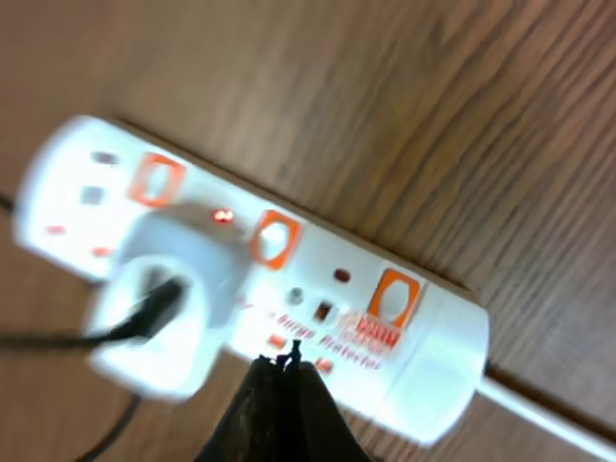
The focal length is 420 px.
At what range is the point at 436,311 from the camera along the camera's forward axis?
6.70 inches

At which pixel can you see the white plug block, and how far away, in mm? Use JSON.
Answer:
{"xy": [182, 357], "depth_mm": 149}

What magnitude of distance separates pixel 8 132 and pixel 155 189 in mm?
93

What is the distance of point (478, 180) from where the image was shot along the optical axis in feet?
0.590

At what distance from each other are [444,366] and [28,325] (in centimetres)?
21.3

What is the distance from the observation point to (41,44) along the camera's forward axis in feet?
0.610

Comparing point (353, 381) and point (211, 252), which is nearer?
point (211, 252)

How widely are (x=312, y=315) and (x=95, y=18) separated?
0.162 m

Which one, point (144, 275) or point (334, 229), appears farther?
point (334, 229)

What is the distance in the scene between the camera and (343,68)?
0.575 ft

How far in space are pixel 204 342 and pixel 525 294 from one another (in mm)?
140

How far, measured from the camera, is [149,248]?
14.0cm

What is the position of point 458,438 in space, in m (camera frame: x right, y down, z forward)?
(0.074, 0.102, 0.206)

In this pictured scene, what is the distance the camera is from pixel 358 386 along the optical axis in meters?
0.179

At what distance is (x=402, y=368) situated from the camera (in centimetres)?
17.4

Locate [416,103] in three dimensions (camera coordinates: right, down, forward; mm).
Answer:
(45, -53, 175)

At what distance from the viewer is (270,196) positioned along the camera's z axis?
18.1 centimetres
